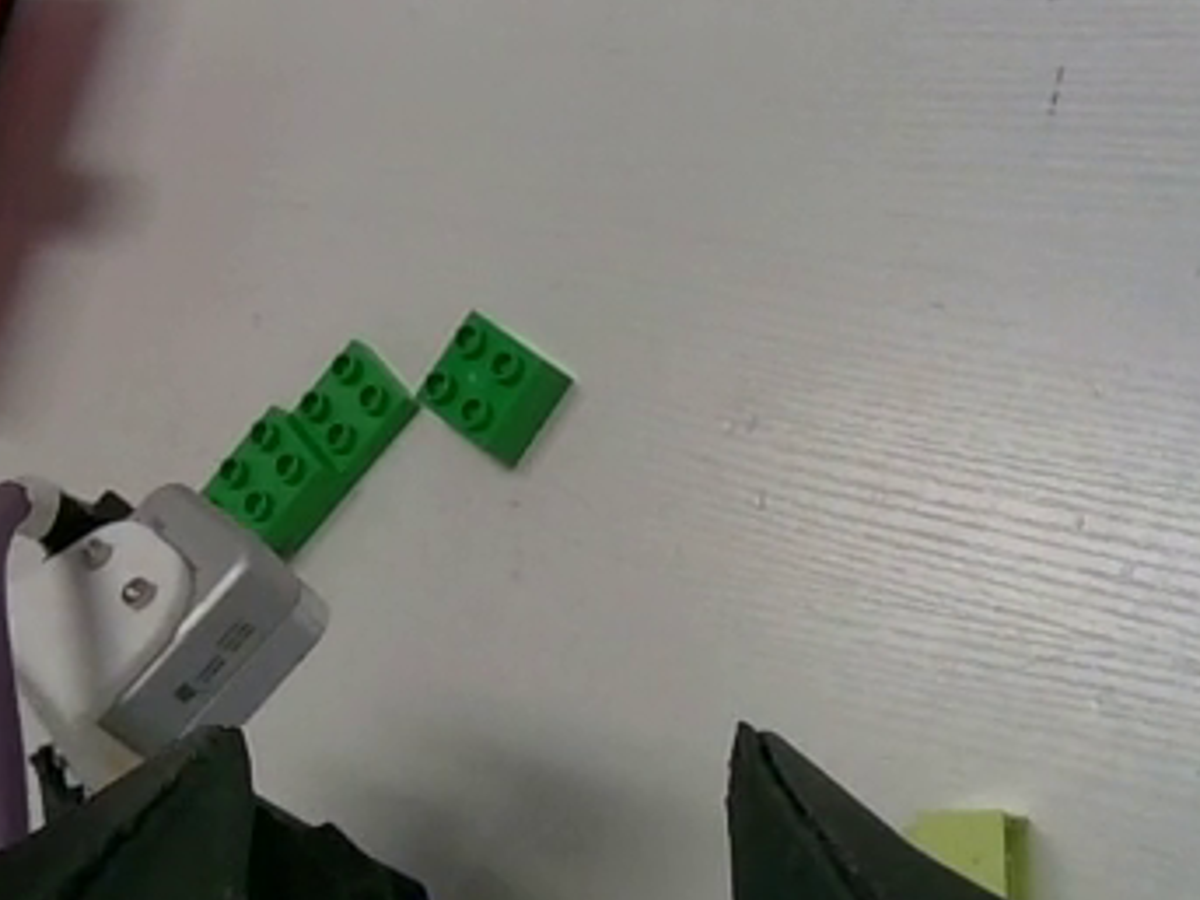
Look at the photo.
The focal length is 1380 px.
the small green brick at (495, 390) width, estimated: 3.5 cm
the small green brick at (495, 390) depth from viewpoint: 39.8 cm
